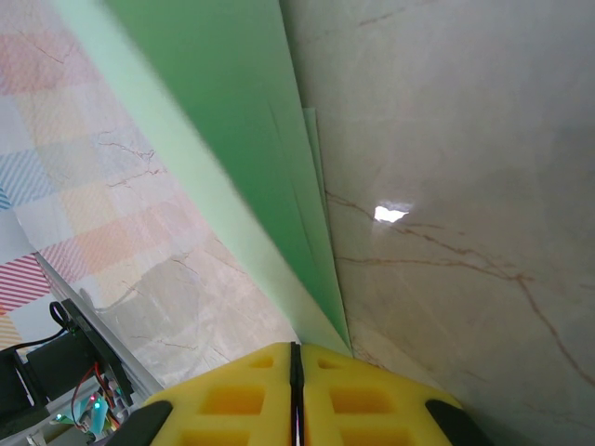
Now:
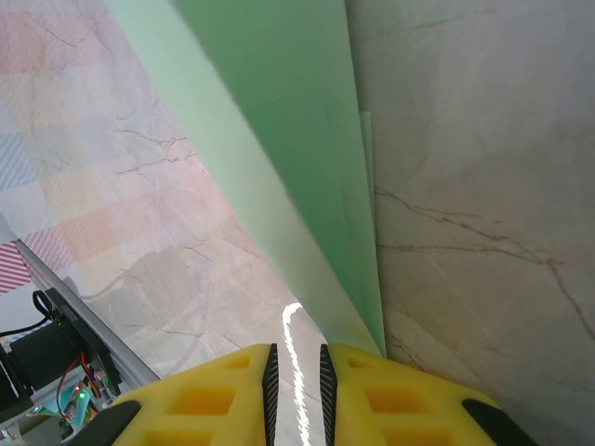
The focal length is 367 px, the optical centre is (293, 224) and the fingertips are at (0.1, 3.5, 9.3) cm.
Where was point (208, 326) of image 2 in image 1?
[201, 339]
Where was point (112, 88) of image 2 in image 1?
[96, 102]
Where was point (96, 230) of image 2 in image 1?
[98, 244]
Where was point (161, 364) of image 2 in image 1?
[165, 376]
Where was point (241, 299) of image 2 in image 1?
[227, 313]
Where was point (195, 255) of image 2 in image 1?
[183, 268]
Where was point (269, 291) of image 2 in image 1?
[251, 305]
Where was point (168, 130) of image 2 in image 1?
[145, 142]
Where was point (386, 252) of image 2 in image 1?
[352, 265]
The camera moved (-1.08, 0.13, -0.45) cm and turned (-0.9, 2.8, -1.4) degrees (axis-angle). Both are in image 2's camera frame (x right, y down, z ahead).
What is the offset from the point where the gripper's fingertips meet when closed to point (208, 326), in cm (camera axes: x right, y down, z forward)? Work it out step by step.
In image 1: (201, 339)
Lens distortion: small
With the camera's turn undone = (201, 339) rotated by (0.9, -2.8, 1.4) degrees = (179, 332)
Shift in x = 179 - 208 = -29 px
Pixels from centre = 179 - 293 = -114 px
Depth = (focal length * move right - pixels from centre * move ahead) / shift = (367 * (-1.08) - (-114) * (-0.45)) / (-29) = (-396.36 - 51.3) / (-29) = -447.66 / (-29) = 15.4 cm
Right of the camera = (x - centre x) * depth / focal length = (208 - 293) * 15.4 / 367 = -3.6 cm
Down from the camera = (y - centre y) * depth / focal length = (326 - 224) * 15.4 / 367 = 4.3 cm
From the fingertips = (right, down, depth) - fingertips = (-3.6, 4.3, 15.4) - (0.1, 3.5, 9.3) = (-3.7, 0.8, 6.1) cm
Between the fingers? no
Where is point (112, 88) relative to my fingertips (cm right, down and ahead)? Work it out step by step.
In image 1: (96, 102)
Lens distortion: small
With the camera's turn undone = (96, 102) rotated by (0.9, -2.8, 1.4) degrees = (74, 87)
Shift in x = 74 - 112 = -38 px
Pixels from centre = 74 - 293 = -219 px
Depth = (focal length * move right - pixels from centre * move ahead) / shift = (367 * (-1.08) - (-219) * (-0.45)) / (-38) = (-396.36 - 98.55) / (-38) = -494.91 / (-38) = 13.0 cm
Right of the camera = (x - centre x) * depth / focal length = (112 - 293) * 13.0 / 367 = -6.4 cm
Down from the camera = (y - centre y) * depth / focal length = (88 - 224) * 13.0 / 367 = -4.8 cm
From the fingertips = (right, down, depth) - fingertips = (-6.4, -4.8, 13.0) - (0.1, 3.5, 9.3) = (-6.5, -8.3, 3.7) cm
Between the fingers? no
